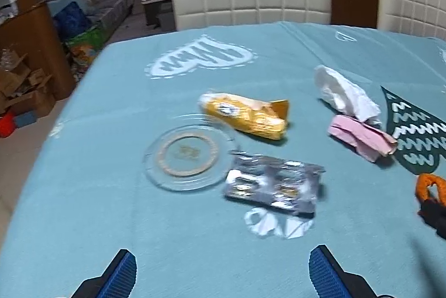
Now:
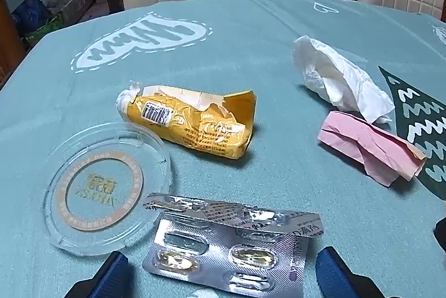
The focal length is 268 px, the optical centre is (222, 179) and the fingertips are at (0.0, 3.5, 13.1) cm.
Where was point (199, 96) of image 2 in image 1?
[253, 101]
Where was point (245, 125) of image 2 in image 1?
[283, 120]
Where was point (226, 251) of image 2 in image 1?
[271, 186]
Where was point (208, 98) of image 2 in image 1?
[259, 103]
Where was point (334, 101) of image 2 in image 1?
[340, 108]
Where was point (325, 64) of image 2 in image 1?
[335, 84]
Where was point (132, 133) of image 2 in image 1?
[208, 122]
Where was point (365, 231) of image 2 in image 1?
[355, 186]
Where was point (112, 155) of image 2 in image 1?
[195, 134]
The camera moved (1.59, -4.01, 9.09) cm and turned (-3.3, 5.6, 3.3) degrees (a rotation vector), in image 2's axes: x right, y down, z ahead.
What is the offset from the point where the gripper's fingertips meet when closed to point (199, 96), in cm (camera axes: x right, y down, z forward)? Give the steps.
In image 1: (253, 101)
Lens distortion: too large to triangulate
Depth ~ 16.6 cm
Right of the camera ~ -1.5 cm
Down from the camera ~ -5.3 cm
From the fingertips = (right, down, depth) - fingertips = (-1.5, -5.3, 16.6) - (0.0, 3.5, 13.1) = (-1.5, -8.8, 3.5) cm
Between the fingers? no
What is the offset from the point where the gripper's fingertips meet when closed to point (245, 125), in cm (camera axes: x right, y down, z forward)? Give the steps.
In image 1: (283, 120)
Lens distortion: too large to triangulate
Depth ~ 15.7 cm
Right of the camera = (x - centre x) * depth / focal length = (245 - 222) * 15.7 / 268 = 1.3 cm
Down from the camera = (y - centre y) * depth / focal length = (125 - 179) * 15.7 / 268 = -3.2 cm
From the fingertips = (right, down, depth) - fingertips = (1.3, -3.2, 15.7) - (0.0, 3.5, 13.1) = (1.3, -6.7, 2.6) cm
Between the fingers? no
